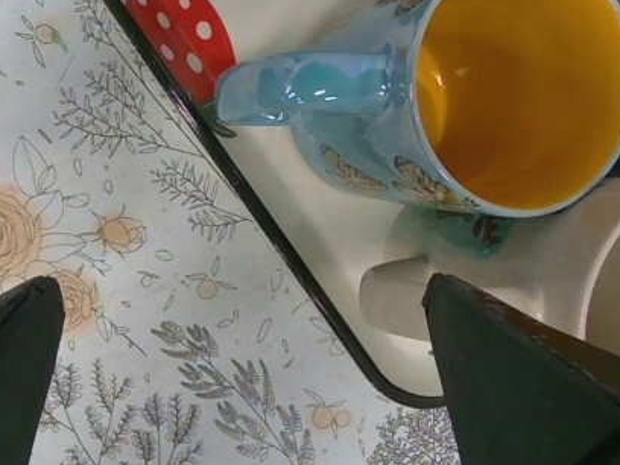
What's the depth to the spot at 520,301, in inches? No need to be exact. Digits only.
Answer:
8
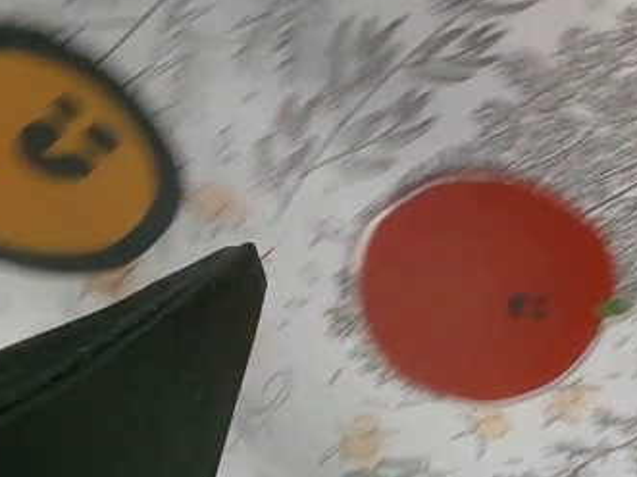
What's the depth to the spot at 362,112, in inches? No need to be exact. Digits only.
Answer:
9
